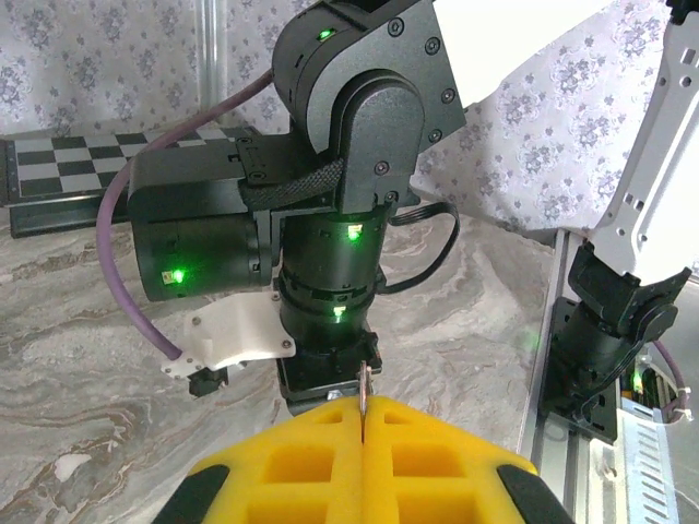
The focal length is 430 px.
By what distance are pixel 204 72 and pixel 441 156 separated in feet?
1.66

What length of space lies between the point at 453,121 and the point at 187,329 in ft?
0.66

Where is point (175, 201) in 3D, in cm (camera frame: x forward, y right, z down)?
(18.0, -7.6, -2.6)

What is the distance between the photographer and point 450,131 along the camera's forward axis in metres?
0.19

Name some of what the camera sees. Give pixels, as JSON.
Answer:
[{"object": "thin metal key", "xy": [362, 384]}]

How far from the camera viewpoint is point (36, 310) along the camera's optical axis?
39.9cm

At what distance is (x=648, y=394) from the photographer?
1.470ft

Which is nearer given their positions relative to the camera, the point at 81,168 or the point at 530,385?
the point at 530,385

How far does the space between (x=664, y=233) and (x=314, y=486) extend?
36.5cm

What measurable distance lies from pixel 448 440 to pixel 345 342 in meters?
0.20

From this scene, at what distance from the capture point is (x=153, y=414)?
1.109 ft

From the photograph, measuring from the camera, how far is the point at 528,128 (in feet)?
2.20

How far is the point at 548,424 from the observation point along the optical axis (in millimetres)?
396

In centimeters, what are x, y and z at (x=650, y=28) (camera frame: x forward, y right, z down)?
(55.1, 38.4, -30.4)

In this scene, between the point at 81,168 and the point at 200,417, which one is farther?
the point at 81,168

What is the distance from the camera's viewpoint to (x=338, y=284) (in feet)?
0.75

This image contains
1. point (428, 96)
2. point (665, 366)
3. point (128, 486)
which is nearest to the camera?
point (428, 96)

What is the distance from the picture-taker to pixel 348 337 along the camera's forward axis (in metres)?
0.27
